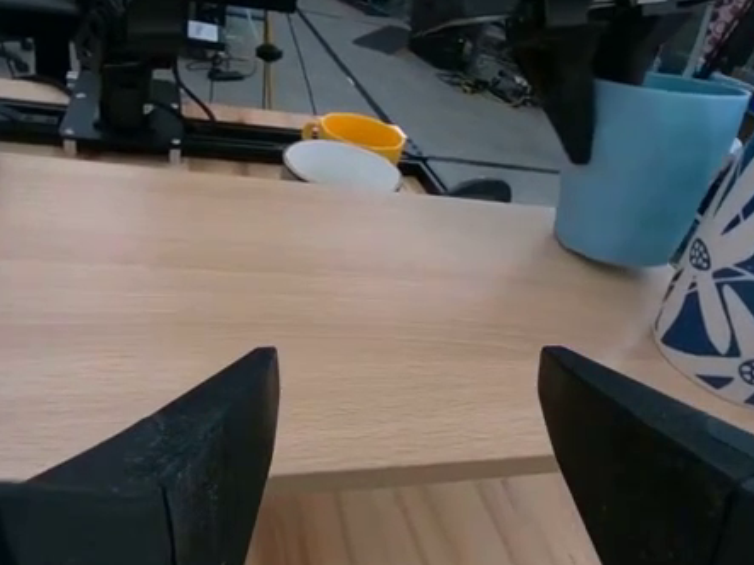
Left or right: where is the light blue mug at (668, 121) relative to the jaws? right
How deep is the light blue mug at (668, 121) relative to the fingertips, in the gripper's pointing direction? 0.177 metres
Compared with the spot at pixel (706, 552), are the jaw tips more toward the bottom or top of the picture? top
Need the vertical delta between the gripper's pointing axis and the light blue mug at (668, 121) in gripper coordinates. 0.031 metres up
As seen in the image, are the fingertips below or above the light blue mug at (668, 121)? below
